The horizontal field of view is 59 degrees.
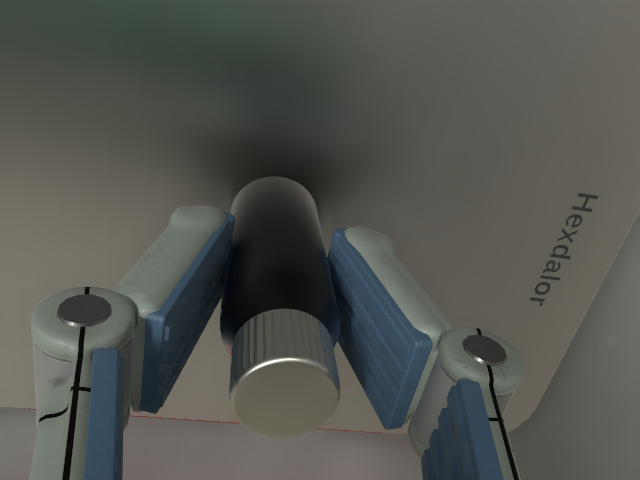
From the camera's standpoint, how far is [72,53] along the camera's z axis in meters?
0.13

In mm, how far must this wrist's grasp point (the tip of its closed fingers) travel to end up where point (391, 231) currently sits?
50

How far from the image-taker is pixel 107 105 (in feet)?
0.46

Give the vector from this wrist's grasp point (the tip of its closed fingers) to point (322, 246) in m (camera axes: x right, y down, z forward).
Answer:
(0.010, -0.008, 0.005)

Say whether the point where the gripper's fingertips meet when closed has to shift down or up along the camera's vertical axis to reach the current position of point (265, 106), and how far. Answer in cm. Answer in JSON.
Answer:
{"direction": "up", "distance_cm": 4.3}

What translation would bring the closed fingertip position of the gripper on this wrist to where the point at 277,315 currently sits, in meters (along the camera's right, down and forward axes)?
(0.002, 0.004, -0.024)

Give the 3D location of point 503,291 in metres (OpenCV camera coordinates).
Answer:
(0.059, 0.016, 0.179)

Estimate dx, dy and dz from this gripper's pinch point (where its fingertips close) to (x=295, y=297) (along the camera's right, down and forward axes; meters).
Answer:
(0.005, 0.001, -0.020)

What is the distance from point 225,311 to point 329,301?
0.067ft

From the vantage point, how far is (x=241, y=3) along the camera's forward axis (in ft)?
0.43

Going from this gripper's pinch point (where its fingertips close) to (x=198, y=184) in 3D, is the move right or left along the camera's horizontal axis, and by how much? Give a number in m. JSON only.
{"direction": "left", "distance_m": 0.024}

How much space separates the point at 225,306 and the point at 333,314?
2.1 cm

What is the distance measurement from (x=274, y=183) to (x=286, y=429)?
6.7 cm

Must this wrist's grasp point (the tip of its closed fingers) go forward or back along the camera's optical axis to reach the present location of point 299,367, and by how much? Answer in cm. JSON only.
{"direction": "back", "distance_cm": 3.4}

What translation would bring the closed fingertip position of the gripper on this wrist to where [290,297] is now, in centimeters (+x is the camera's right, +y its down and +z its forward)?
(0.4, 0.1, -2.0)

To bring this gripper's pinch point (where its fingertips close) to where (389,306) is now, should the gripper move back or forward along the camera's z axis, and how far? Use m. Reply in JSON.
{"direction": "back", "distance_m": 0.019}

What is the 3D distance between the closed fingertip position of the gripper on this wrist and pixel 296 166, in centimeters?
3.9

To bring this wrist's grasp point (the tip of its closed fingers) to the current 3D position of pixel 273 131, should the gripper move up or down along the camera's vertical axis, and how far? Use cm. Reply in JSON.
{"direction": "up", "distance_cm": 3.8}

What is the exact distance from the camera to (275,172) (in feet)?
0.50

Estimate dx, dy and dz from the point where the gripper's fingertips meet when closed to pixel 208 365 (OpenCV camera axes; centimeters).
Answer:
(-2.7, 3.1, 5.7)
